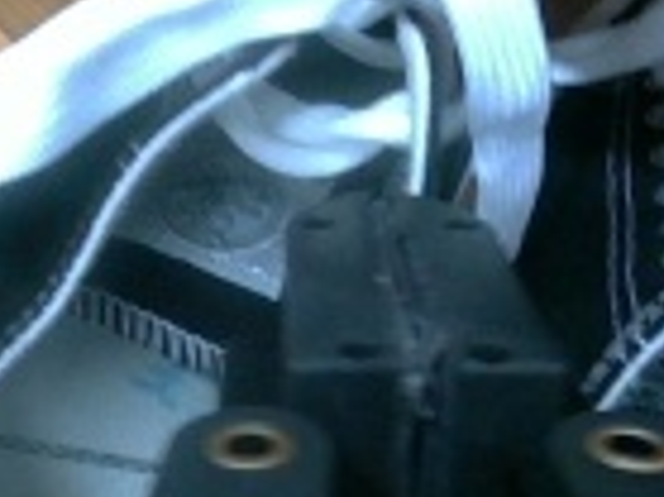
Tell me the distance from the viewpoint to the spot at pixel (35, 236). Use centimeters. 13.7 cm
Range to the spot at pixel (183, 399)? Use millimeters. 167 mm
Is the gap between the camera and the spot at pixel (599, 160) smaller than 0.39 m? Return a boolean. true
